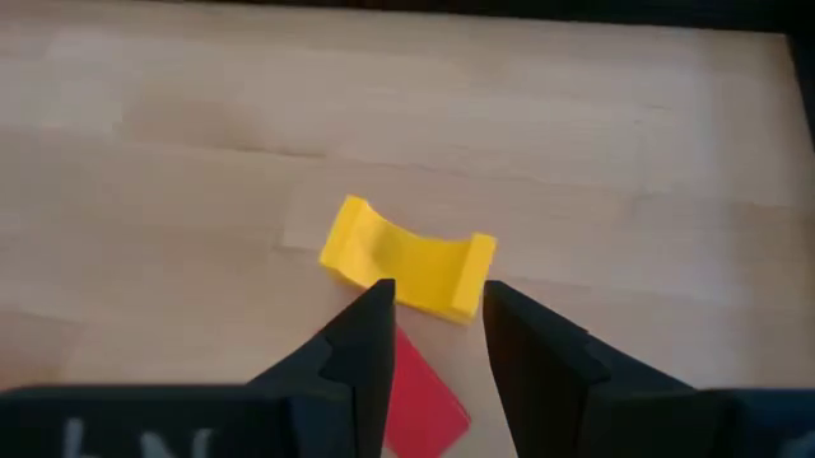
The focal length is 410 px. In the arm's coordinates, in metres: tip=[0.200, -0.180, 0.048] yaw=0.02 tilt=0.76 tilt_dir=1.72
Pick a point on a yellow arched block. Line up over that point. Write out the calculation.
Yellow arched block: pixel (408, 266)
Going straight down, the gripper lands at: (450, 329)
Offset right in the picture ≈ -0.018 m
Offset up in the picture ≈ 0.024 m
Picture right, in the arm's axes = (cos(yaw), sin(yaw)) = (cos(0.02), sin(0.02)) = (1.000, 0.020)
Picture up, in the arm's axes = (-sin(yaw), cos(yaw)) = (-0.020, 1.000)
Move = offset right × picture right + offset up × picture up = -0.018 × (1.000, 0.020) + 0.024 × (-0.020, 1.000) = (-0.018, 0.024) m
New position = tip + move = (0.200, -0.180) + (-0.018, 0.024) = (0.182, -0.156) m
Distance to move = √((-0.018)² + 0.024²) = 0.030 m
Lined up to begin with (within 0.02 m)? 0.030 ≥ 0.02, so no
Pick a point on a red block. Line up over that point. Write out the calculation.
Red block: pixel (420, 389)
Going straight down, the gripper lands at: (450, 329)
Offset right in the picture ≈ -0.012 m
Offset up in the picture ≈ -0.024 m
Picture right, in the arm's axes = (cos(yaw), sin(yaw)) = (cos(0.02), sin(0.02)) = (1.000, 0.020)
Picture up, in the arm's axes = (-sin(yaw), cos(yaw)) = (-0.020, 1.000)
Move = offset right × picture right + offset up × picture up = -0.012 × (1.000, 0.020) + (-0.024) × (-0.020, 1.000) = (-0.012, -0.024) m
New position = tip + move = (0.200, -0.180) + (-0.012, -0.024) = (0.188, -0.204) m
Distance to move = √((-0.012)² + (-0.024)²) = 0.027 m
Lined up to begin with (within 0.02 m)? 0.027 ≥ 0.02, so no
